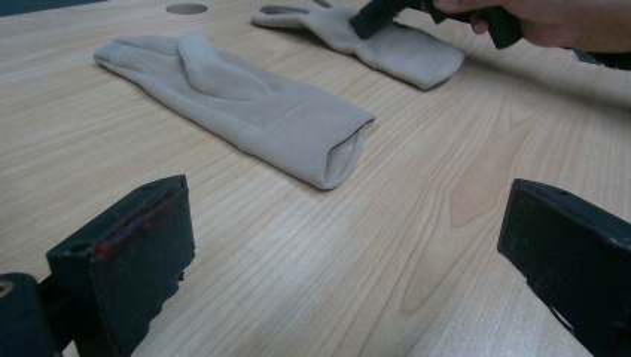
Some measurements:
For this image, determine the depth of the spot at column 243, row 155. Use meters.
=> 0.196 meters
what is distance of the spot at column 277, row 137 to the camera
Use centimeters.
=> 21.0 centimeters
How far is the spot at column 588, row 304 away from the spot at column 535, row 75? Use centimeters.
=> 32.9 centimeters
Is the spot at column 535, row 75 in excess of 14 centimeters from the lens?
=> yes
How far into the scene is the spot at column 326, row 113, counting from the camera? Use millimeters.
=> 233 millimeters
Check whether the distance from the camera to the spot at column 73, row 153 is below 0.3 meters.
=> yes
